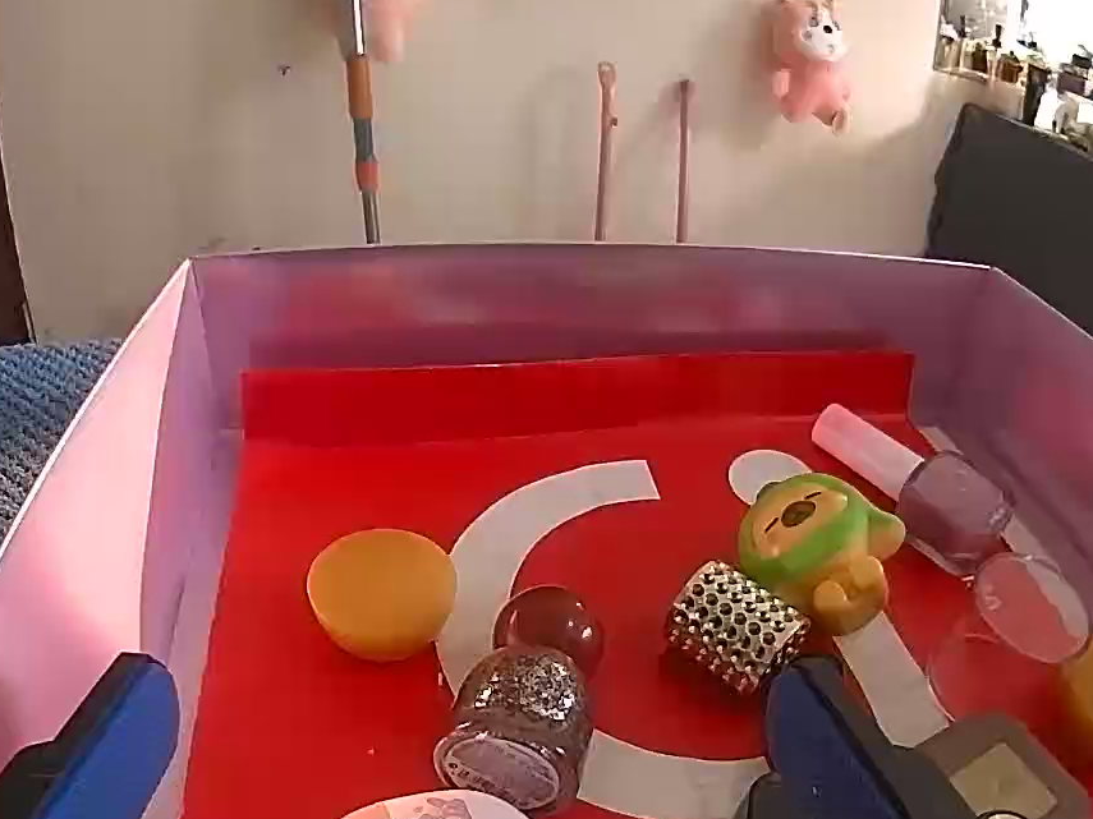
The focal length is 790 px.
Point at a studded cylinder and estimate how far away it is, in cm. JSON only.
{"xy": [738, 626], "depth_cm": 18.1}
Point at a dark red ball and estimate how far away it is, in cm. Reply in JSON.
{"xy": [549, 630], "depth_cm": 17.7}
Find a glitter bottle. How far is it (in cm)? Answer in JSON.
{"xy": [520, 719], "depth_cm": 15.2}
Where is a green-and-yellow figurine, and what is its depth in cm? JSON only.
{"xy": [814, 547], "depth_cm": 19.0}
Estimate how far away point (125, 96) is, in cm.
115.2
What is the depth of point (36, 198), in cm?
122.8
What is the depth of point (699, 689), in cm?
18.8
